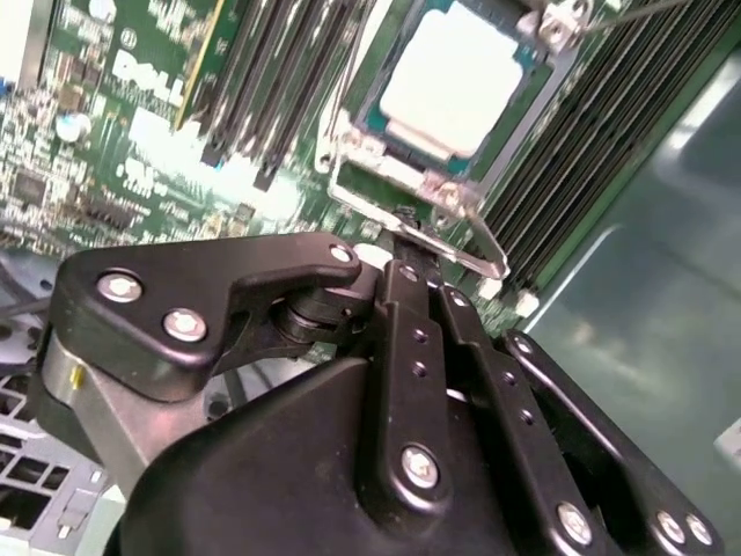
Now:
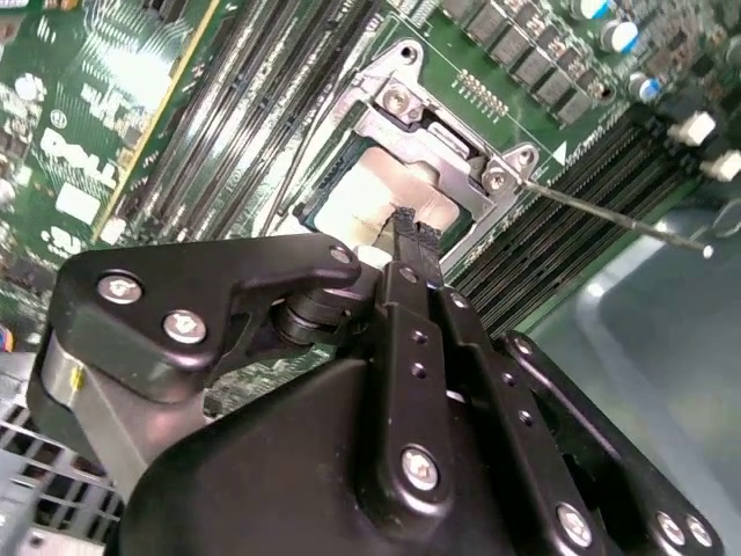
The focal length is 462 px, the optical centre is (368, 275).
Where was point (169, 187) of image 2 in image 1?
[235, 94]
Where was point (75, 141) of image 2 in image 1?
[146, 60]
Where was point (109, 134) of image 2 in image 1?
[175, 48]
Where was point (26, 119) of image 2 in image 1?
[99, 44]
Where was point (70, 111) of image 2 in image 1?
[139, 28]
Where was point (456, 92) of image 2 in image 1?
out of view
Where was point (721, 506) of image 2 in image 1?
out of view
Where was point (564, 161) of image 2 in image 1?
[619, 5]
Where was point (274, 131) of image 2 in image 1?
[330, 18]
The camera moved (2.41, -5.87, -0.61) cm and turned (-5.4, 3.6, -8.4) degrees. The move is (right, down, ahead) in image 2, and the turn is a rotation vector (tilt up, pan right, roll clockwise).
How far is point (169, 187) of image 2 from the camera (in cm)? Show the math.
Match in image 1: (235, 94)
Lens distortion: small
Corrected for the turn = (235, 94) rotated by (5.4, -3.6, 8.4) degrees = (229, 16)
Parallax in y = 16 - 187 = -171 px
Pixels from centre = 16 - 275 = -259 px
Depth = (focal length · move down - pixels from centre · move ahead) / parallax = (462 · (-5.87) - (-259) · (-0.61)) / (-171) = (-2711.94 - 157.99) / (-171) = -2869.93 / (-171) = 16.8 cm
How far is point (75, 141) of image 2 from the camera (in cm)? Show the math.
Match in image 1: (146, 60)
Lens distortion: small
Corrected for the turn = (146, 60) rotated by (5.4, -3.6, 8.4) degrees = (136, -39)
Parallax in y = -39 - 141 = -180 px
Pixels from centre = -39 - 275 = -314 px
Depth = (focal length · move down - pixels from centre · move ahead) / parallax = (462 · (-5.87) - (-314) · (-0.61)) / (-180) = (-2711.94 - 191.54) / (-180) = -2903.48 / (-180) = 16.1 cm
